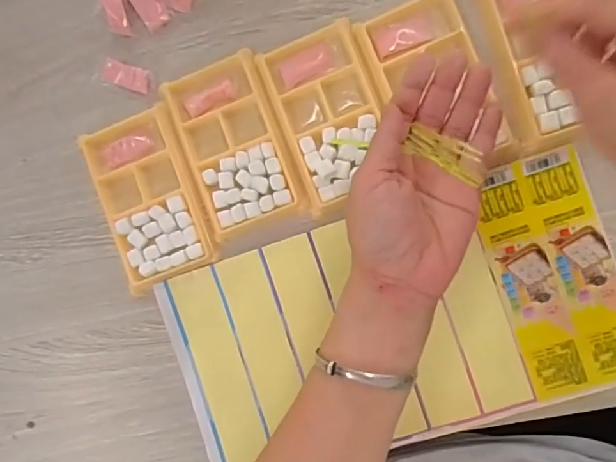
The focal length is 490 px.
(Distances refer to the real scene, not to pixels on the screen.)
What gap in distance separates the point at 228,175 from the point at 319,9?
14.9 centimetres

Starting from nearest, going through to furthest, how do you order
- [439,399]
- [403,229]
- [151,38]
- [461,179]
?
[403,229] < [461,179] < [439,399] < [151,38]

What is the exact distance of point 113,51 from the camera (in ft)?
1.327

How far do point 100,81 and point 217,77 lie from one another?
0.337 feet

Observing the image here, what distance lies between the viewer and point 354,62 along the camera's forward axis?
1.234 ft

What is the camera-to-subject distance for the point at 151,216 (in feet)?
1.260

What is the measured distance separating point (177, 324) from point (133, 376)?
5.8cm

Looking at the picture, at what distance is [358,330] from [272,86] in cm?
20.8

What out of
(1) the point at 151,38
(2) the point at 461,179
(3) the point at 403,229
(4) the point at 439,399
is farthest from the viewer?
(1) the point at 151,38

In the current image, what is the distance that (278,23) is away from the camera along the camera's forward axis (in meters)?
0.389

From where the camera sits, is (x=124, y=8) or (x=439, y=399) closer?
(x=439, y=399)

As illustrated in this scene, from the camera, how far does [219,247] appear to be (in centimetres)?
38.4

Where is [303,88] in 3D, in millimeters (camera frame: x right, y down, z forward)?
(-3, -110, 377)

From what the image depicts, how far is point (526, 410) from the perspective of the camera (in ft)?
1.180

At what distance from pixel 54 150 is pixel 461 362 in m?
0.376

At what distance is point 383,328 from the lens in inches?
10.93

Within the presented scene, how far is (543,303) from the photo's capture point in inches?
14.29

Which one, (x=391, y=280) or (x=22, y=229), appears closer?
(x=391, y=280)

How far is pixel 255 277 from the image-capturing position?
40.7 cm

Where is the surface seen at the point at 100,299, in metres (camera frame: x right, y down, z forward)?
(-0.172, 0.057, 0.397)

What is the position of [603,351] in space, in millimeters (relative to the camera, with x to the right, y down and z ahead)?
(211, 86, 356)

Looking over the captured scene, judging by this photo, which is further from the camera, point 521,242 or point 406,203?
point 521,242

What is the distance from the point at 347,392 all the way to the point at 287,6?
0.969 ft
